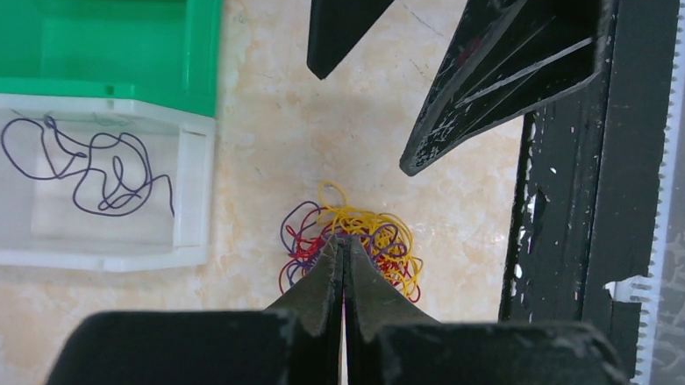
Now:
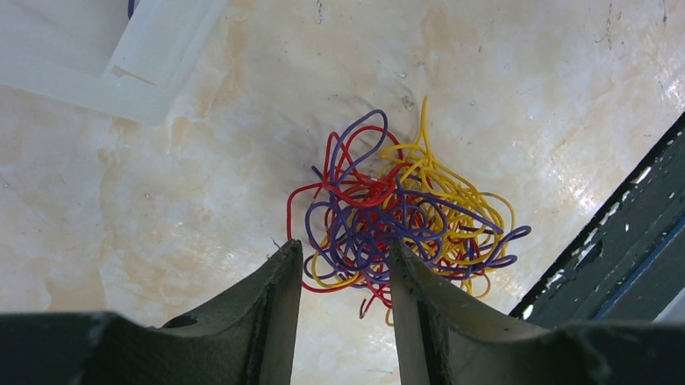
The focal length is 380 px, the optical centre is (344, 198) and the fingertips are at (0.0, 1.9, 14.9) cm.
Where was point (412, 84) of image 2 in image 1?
[325, 176]
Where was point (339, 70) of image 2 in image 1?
[283, 193]
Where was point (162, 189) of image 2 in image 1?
[230, 296]
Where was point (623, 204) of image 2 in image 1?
[533, 158]
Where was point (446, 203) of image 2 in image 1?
[356, 232]
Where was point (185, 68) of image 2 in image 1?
[206, 232]
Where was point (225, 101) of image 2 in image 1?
[238, 237]
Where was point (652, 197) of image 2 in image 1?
[556, 139]
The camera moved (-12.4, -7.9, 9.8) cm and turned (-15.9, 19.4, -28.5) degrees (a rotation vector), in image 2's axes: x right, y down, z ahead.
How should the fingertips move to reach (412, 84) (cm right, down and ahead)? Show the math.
In image 1: (325, 176)
Lens distortion: small
With the camera's turn undone = (325, 176) rotated by (15.9, -19.4, 28.5) degrees = (232, 21)
Shift in x = 232 - 412 = -180 px
Pixels from centre = 232 - 344 = -112 px
Depth = (focal length × move right - pixels from centre × move ahead) / shift = (380 × (-12.4) - (-112) × 9.8) / (-180) = (-4712 - (-1097.6)) / (-180) = -3614.4 / (-180) = 20.1 cm
Right of the camera = (x - centre x) × depth / focal length = (412 - 344) × 20.1 / 380 = 3.6 cm
Down from the camera = (y - centre y) × depth / focal length = (84 - 198) × 20.1 / 380 = -6.0 cm
From the fingertips = (right, down, depth) - fingertips = (3.6, -6.0, 20.1) - (0.0, 1.9, 14.9) = (3.6, -7.9, 5.2) cm
Would the fingertips close on that exact spot? no
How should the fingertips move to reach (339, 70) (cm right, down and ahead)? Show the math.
In image 1: (283, 193)
Lens distortion: small
With the camera's turn undone = (283, 193) rotated by (15.9, -19.4, 28.5) degrees = (176, 10)
Shift in x = 176 - 339 = -163 px
Pixels from centre = 176 - 344 = -168 px
Depth = (focal length × move right - pixels from centre × move ahead) / shift = (380 × (-12.4) - (-168) × 9.8) / (-163) = (-4712 - (-1646.4)) / (-163) = -3065.6 / (-163) = 18.8 cm
Right of the camera = (x - centre x) × depth / focal length = (339 - 344) × 18.8 / 380 = -0.2 cm
Down from the camera = (y - centre y) × depth / focal length = (70 - 198) × 18.8 / 380 = -6.3 cm
From the fingertips = (right, down, depth) - fingertips = (-0.2, -6.3, 18.8) - (0.0, 1.9, 14.9) = (-0.2, -8.2, 3.9) cm
Would the fingertips close on that exact spot? no
